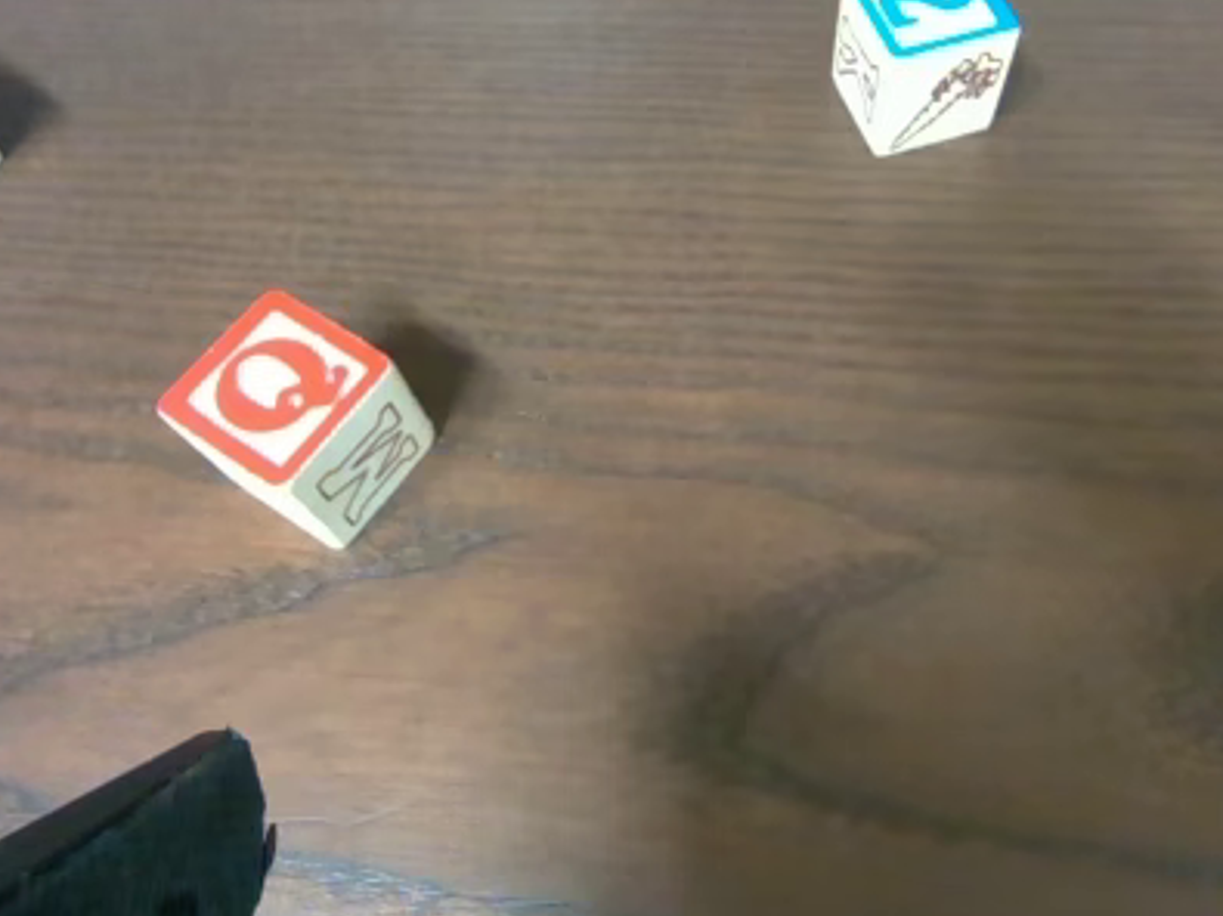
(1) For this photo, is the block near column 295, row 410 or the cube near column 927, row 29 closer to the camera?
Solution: block
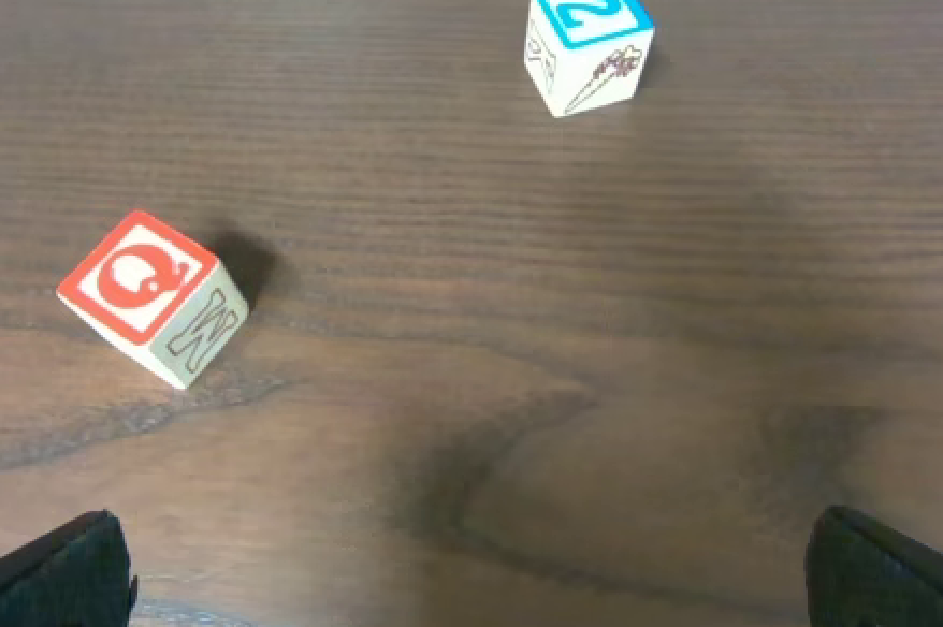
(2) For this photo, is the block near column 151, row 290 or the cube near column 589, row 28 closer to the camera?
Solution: block
